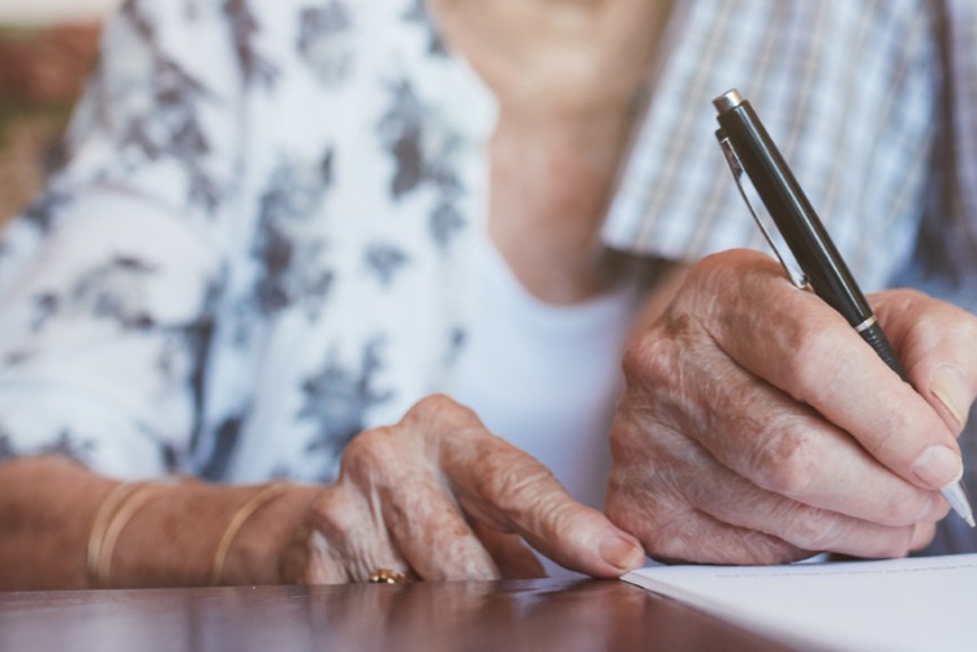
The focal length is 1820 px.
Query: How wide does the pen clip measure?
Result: Roughly 3 mm.
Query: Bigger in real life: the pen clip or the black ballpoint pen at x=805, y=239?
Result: That would be the black ballpoint pen.
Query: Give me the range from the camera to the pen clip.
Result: It's roughly 481 mm from the lens.
